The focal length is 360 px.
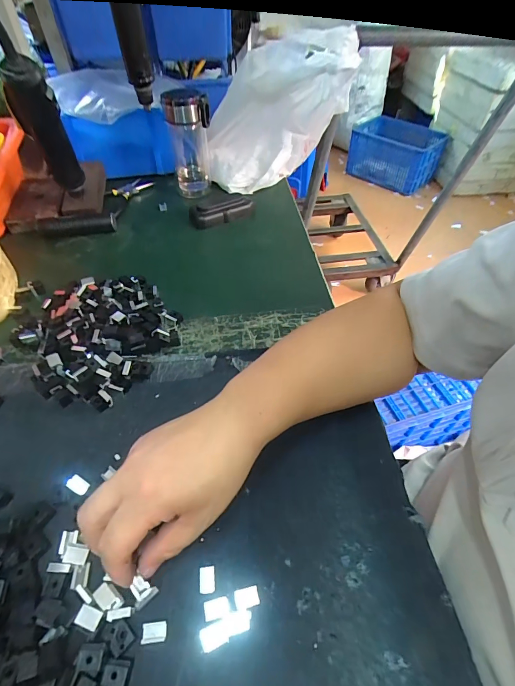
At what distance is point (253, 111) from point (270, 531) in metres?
0.66

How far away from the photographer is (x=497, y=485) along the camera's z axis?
0.25 metres

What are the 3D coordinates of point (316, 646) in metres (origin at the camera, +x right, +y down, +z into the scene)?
(0.040, 0.208, 0.244)

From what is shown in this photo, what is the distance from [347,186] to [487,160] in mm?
883

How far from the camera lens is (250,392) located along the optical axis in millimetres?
278

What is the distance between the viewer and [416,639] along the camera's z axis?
0.807 feet

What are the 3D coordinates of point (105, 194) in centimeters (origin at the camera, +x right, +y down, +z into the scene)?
(-28.1, -27.4, 65.6)

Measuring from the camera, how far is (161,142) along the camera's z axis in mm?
634

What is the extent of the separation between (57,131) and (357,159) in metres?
2.15

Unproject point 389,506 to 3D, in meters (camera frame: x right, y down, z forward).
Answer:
(0.112, 0.139, 0.303)

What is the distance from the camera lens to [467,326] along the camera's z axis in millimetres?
291

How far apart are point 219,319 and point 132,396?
144 mm

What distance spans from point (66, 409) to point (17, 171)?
538 mm

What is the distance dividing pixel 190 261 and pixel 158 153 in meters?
0.26

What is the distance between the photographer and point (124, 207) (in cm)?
66.0

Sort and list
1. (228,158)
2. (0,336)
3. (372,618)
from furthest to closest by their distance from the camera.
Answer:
(228,158) → (0,336) → (372,618)

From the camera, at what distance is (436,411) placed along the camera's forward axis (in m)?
0.91

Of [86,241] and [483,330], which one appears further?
[86,241]

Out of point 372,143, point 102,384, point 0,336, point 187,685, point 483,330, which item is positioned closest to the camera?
point 187,685

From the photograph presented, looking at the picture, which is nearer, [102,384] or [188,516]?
[188,516]

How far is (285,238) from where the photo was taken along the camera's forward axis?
632mm

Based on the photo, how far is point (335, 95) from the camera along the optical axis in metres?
0.58

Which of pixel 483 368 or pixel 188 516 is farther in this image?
pixel 483 368
